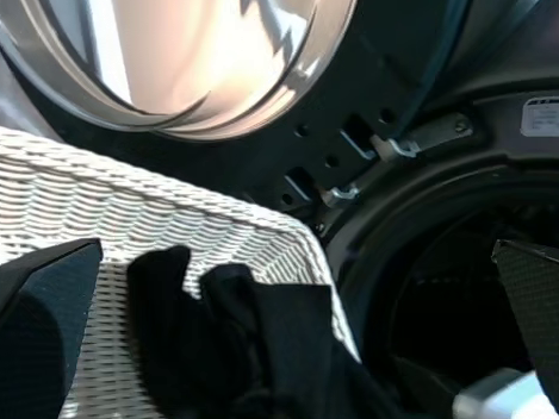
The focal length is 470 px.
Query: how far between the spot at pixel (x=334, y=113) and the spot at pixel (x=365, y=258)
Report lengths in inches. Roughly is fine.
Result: about 5 in
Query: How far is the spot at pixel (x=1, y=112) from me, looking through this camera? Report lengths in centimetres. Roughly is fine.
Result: about 64 cm
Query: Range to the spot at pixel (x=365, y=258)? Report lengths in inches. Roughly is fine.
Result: about 15 in
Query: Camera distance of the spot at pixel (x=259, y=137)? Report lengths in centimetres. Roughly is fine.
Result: about 35 cm
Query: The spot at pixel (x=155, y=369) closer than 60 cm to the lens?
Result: yes
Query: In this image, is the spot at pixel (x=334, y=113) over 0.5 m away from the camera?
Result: no
